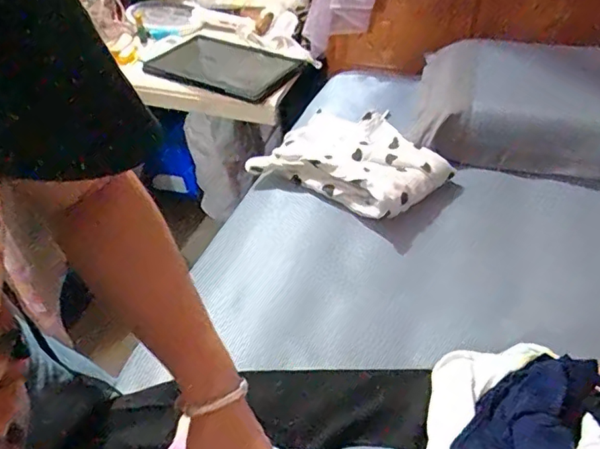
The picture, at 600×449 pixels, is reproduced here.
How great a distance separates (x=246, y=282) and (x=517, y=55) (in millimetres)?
696

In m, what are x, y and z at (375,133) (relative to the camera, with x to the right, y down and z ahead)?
(0.134, -0.164, 0.945)

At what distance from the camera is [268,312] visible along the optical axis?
1.00 meters

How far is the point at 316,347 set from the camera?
37.26 inches

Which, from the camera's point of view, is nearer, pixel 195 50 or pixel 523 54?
pixel 523 54

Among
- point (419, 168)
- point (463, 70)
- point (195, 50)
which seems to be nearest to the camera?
point (419, 168)

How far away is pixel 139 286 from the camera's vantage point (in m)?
0.41

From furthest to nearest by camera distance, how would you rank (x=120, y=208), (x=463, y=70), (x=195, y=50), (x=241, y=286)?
(x=195, y=50), (x=463, y=70), (x=241, y=286), (x=120, y=208)

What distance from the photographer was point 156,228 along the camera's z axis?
1.334 ft

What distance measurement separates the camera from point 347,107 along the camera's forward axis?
3.977 feet

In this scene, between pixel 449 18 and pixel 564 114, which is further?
pixel 449 18

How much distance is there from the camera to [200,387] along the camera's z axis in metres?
0.41

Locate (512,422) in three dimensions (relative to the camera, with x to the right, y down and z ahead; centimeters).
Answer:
(20.1, 18.7, 50.0)

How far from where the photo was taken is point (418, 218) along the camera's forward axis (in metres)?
0.82

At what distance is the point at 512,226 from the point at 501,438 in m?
0.46

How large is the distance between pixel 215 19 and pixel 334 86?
42.5cm

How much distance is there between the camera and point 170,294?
0.42m

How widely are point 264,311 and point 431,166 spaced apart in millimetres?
409

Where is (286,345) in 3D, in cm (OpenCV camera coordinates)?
(-2.5, 22.6, 98.3)

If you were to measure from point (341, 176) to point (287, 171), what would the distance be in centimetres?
11.5

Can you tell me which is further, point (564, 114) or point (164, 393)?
point (564, 114)

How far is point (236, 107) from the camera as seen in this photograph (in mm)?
1205

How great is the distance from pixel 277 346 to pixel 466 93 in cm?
70.7
